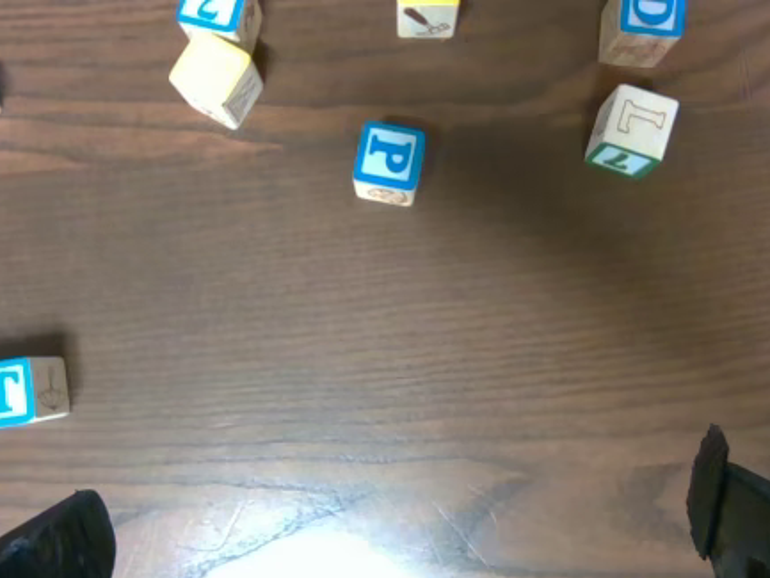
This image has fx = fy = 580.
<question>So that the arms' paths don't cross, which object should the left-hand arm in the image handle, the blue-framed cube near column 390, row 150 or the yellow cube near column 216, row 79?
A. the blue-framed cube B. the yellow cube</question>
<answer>B</answer>
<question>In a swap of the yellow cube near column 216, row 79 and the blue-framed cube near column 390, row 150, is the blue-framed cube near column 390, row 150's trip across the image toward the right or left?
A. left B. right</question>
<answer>A</answer>
